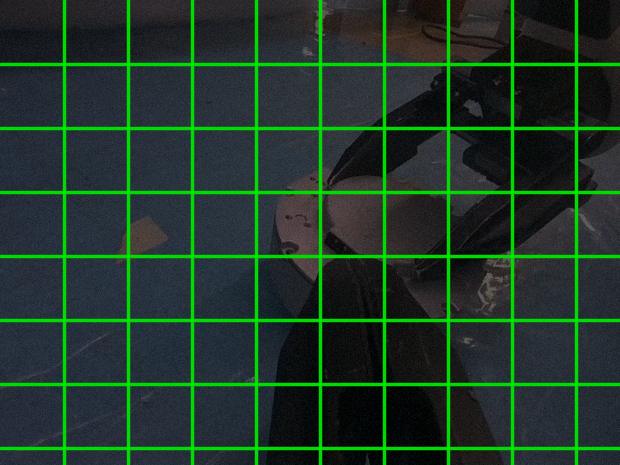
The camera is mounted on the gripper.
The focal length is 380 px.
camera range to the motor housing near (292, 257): 5.7 inches
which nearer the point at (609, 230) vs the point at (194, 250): the point at (194, 250)
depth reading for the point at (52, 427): 4.8 inches
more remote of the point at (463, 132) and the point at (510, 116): the point at (463, 132)
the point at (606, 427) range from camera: 5.7 inches
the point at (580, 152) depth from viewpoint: 5.4 inches
